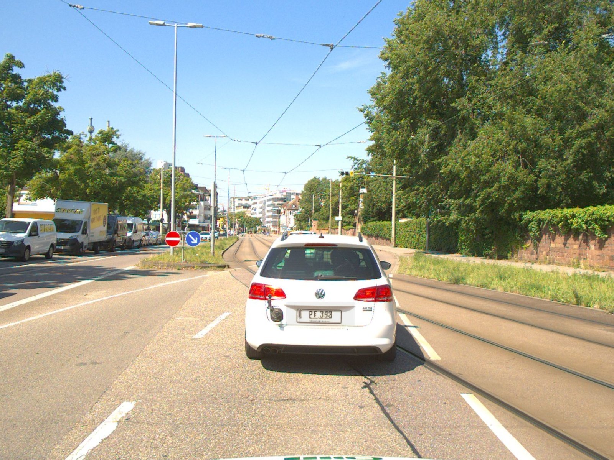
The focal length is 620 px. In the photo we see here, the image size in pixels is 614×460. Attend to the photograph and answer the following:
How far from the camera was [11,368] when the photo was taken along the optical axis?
256 inches

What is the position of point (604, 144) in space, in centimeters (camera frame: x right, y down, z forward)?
(1527, -418, 3201)

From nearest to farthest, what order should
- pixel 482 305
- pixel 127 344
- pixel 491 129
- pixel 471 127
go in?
pixel 127 344 < pixel 482 305 < pixel 491 129 < pixel 471 127

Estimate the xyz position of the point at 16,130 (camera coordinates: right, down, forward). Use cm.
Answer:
(-1521, -499, 3226)

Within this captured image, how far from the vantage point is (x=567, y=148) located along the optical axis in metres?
31.1

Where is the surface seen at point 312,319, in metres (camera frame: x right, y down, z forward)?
(0.06, 0.84, 6.08)

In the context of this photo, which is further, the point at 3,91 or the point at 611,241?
the point at 3,91

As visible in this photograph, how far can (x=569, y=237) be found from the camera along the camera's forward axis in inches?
1119

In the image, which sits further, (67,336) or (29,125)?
(29,125)

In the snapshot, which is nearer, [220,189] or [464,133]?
[220,189]

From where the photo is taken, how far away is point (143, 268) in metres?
22.4

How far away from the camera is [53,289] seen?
14.7m

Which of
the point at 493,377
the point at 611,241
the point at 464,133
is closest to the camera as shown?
the point at 493,377

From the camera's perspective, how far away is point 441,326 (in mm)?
9748

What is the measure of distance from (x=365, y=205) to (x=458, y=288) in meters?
56.8

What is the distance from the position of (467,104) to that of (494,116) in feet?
10.2

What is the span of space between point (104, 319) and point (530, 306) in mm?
8388

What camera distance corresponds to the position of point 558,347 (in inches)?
321

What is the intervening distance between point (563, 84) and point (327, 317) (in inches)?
1114

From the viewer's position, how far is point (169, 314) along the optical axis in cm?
1067

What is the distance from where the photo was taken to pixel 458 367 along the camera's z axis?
6974 mm

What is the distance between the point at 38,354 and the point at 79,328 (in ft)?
6.25

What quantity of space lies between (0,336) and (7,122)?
2768 centimetres
